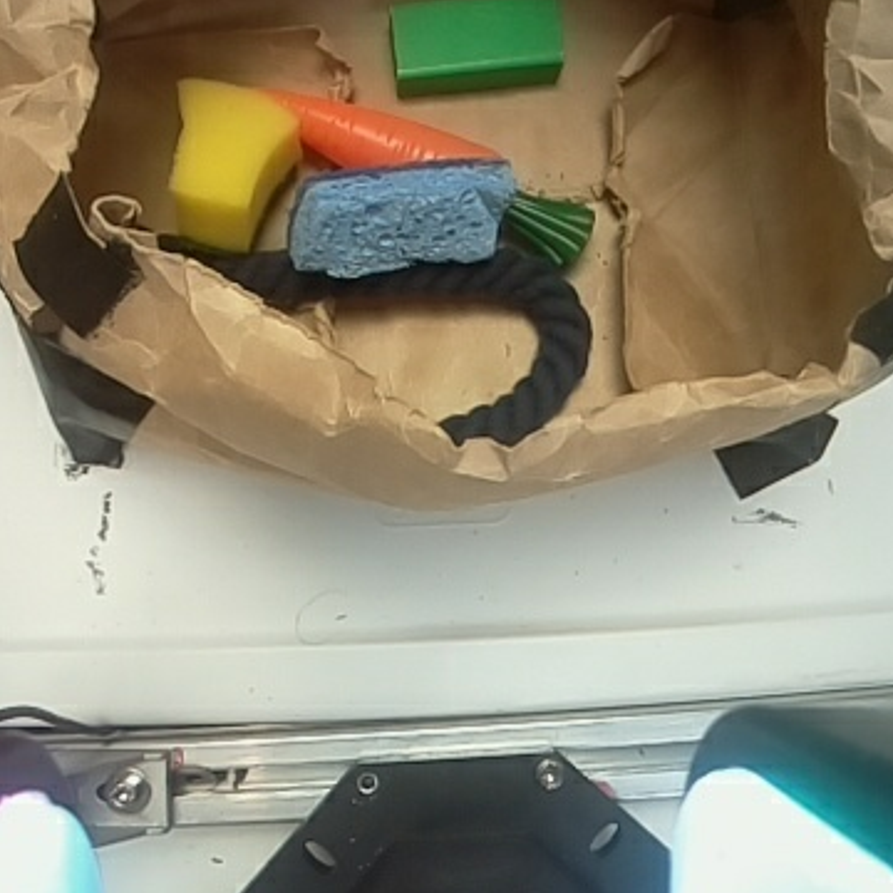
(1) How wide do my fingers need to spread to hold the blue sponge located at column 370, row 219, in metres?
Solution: 0.030 m.
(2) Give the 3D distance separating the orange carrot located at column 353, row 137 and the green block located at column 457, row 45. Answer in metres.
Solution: 0.056 m.
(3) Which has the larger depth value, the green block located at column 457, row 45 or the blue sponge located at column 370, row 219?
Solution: The green block.
